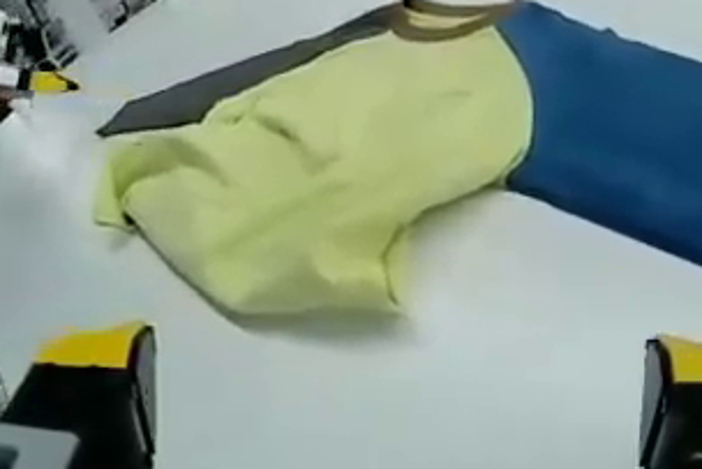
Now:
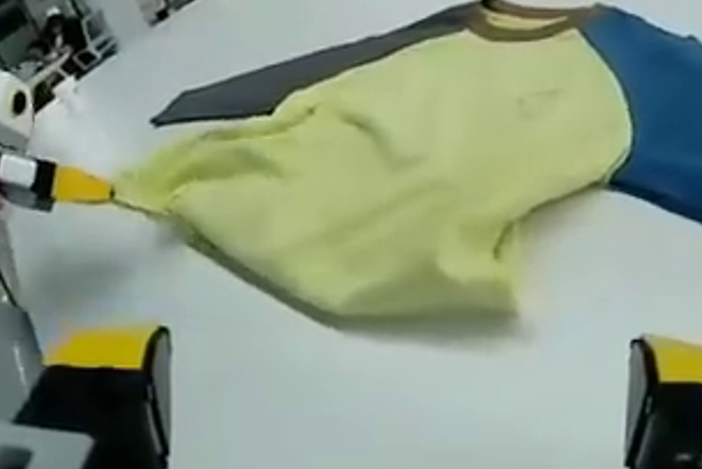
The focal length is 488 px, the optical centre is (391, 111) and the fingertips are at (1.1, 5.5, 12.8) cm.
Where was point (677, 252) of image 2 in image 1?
[568, 253]
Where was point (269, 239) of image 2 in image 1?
[190, 239]
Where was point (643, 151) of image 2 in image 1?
[541, 150]
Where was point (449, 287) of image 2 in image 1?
[325, 289]
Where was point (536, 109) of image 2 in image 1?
[444, 109]
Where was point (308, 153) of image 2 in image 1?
[233, 157]
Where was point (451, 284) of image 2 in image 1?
[326, 286]
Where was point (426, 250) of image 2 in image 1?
[306, 253]
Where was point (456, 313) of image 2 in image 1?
[336, 313]
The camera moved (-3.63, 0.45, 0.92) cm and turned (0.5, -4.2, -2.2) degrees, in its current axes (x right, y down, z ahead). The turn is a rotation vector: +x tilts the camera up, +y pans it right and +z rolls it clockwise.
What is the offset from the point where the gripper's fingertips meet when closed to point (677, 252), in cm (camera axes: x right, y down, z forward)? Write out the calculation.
Same point in image 1: (568, 253)
Lens distortion: too large to triangulate
Estimated depth ~ 18.0 cm
Right of the camera ~ 12.4 cm
Down from the camera ~ 6.2 cm
Offset = (right, down, depth) - fingertips = (12.4, 6.2, 18.0) - (1.1, 5.5, 12.8) = (11.3, 0.7, 5.2) cm
Would closing now pinch that exact spot? no
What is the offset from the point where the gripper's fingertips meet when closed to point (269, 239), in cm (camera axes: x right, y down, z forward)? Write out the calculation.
Same point in image 1: (190, 239)
Lens distortion: too large to triangulate
Estimated depth ~ 27.5 cm
Right of the camera ~ -7.2 cm
Down from the camera ~ 7.5 cm
Offset = (right, down, depth) - fingertips = (-7.2, 7.5, 27.5) - (1.1, 5.5, 12.8) = (-8.3, 2.0, 14.7) cm
Would closing now pinch that exact spot? no
